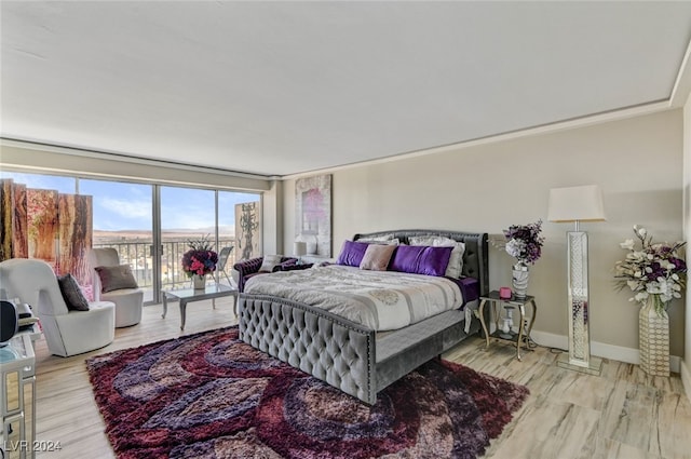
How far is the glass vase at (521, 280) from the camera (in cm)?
347.1
